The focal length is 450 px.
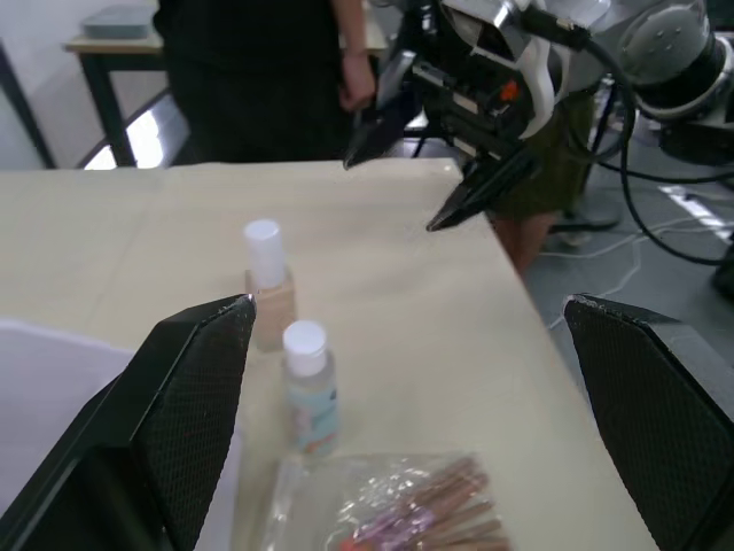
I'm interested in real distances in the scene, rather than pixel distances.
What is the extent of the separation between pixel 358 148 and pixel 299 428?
18.1 centimetres

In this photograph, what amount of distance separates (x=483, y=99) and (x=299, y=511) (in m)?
0.27

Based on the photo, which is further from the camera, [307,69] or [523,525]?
[307,69]

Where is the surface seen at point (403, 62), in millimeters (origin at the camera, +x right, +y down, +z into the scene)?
(23, -129, 277)

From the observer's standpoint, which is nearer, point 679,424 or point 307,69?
point 679,424

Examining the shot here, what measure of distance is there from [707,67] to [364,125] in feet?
0.74

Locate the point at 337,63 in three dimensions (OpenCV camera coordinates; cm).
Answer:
(-5.4, -40.9, 88.7)

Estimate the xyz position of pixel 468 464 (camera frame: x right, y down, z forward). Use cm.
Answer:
(6.7, 12.5, 29.1)

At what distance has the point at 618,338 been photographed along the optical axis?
8.0cm

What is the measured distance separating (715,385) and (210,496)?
7.8cm

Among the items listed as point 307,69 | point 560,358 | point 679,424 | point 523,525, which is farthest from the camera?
point 307,69

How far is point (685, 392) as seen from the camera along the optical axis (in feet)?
0.21

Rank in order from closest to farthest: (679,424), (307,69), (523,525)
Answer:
(679,424), (523,525), (307,69)

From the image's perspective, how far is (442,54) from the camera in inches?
10.44

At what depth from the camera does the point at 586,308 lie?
93mm

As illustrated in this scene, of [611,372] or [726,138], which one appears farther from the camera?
[726,138]

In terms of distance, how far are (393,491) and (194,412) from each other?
24.0 cm

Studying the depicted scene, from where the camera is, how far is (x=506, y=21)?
223 mm

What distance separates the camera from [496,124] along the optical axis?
26.4cm

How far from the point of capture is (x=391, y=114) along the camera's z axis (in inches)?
11.62

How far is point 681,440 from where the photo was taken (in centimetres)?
6.4

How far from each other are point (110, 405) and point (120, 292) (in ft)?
1.38

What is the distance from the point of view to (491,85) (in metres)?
0.26
